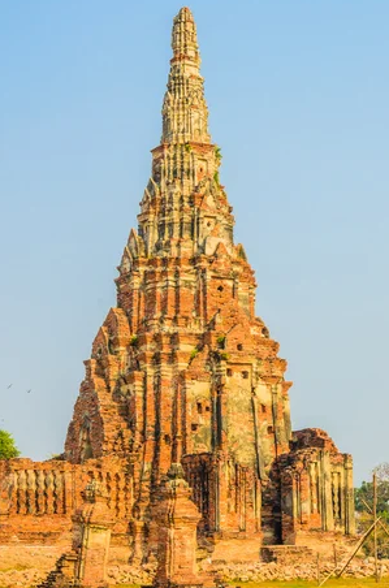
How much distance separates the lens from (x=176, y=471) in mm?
28194

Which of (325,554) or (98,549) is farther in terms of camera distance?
(325,554)

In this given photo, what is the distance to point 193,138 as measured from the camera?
178 ft

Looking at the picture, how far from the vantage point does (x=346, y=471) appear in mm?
48051

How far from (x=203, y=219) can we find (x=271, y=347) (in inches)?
240

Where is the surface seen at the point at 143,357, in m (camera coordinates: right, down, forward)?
(-1.98, 2.47, 49.09)

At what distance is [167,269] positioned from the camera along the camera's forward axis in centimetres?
5097

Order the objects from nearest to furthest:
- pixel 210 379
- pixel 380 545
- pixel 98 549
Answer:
1. pixel 98 549
2. pixel 210 379
3. pixel 380 545

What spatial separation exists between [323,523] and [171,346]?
359 inches

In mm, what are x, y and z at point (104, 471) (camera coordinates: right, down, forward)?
(-3245, 6416, 45262)

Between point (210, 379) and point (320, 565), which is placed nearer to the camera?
point (320, 565)

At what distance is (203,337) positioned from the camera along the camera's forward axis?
49.7 meters

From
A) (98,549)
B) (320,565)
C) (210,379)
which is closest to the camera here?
(98,549)

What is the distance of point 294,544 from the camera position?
1802 inches

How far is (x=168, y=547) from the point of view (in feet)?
89.3

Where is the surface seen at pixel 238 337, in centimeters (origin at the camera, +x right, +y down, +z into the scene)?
(174, 172, 4952)

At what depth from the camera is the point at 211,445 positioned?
4791 cm

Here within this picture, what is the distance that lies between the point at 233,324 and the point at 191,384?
3.49 metres

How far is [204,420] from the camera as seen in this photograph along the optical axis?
48.4 metres

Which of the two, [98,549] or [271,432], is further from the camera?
[271,432]

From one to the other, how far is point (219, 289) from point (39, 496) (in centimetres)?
1249

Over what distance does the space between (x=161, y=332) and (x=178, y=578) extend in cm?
2314

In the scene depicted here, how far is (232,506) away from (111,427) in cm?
586
